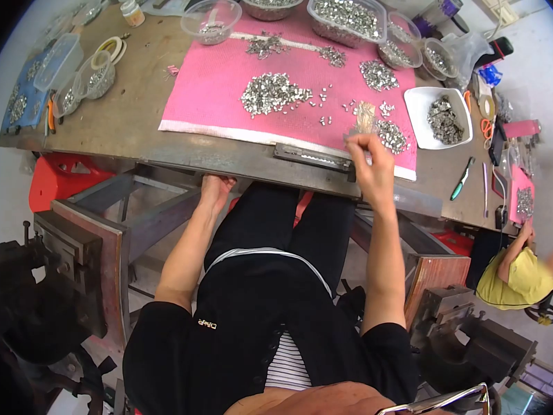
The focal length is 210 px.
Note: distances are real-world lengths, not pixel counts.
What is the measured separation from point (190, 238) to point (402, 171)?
46.1 cm

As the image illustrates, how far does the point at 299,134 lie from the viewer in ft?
1.17

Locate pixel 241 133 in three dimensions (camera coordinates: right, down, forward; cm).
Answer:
(-6.2, -12.6, 34.7)

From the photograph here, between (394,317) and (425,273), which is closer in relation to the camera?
(394,317)

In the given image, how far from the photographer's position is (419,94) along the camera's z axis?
0.37 metres

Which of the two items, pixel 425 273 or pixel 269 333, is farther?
pixel 425 273

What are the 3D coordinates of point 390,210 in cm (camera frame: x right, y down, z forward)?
(18.4, 0.5, 30.9)

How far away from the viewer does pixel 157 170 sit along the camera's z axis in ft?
3.10

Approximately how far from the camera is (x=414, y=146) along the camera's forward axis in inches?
15.19

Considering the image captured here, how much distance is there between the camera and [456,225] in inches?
46.72

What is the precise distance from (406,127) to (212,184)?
1.458ft

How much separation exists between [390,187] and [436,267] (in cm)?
40.0

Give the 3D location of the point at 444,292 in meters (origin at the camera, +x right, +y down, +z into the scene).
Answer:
(0.465, 0.243, 0.424)

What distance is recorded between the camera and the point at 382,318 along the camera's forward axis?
0.30m

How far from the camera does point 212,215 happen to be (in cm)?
44.2

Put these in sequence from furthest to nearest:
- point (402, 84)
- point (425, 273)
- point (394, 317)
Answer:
1. point (425, 273)
2. point (402, 84)
3. point (394, 317)

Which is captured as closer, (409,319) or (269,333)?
(269,333)

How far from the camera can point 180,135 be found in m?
0.34

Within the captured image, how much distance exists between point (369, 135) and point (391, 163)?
0.181 feet

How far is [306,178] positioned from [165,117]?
0.936 feet

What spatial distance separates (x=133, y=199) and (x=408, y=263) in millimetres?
1236

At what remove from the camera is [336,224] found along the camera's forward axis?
0.52 m

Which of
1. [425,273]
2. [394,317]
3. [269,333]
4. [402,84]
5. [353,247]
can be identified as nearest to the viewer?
[269,333]
